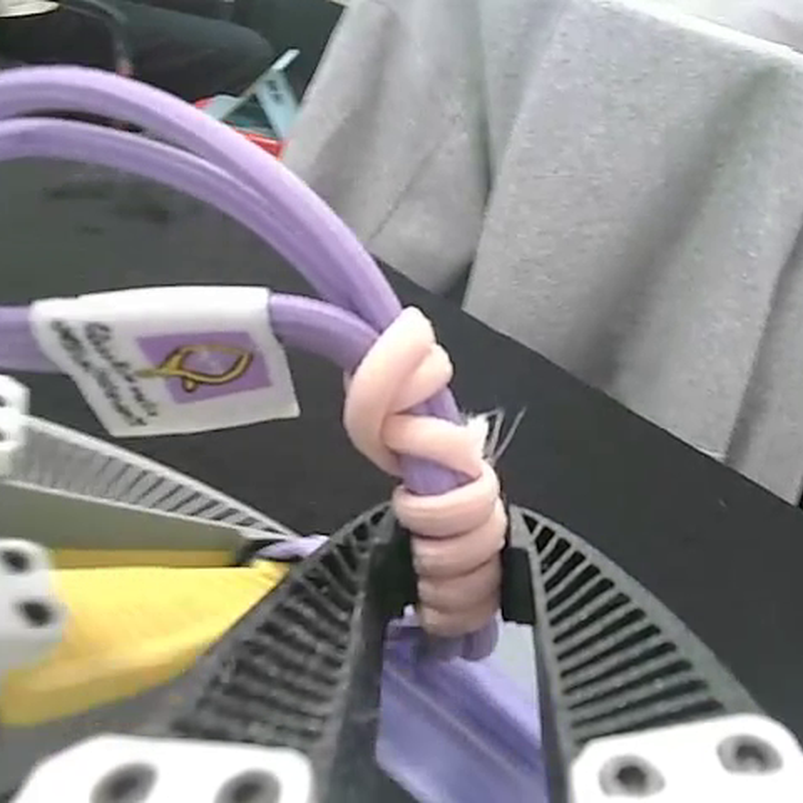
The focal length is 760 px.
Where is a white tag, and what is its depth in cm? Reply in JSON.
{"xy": [166, 360], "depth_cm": 11.2}
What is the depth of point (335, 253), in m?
0.10
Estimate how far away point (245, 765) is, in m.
0.07
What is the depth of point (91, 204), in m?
0.50
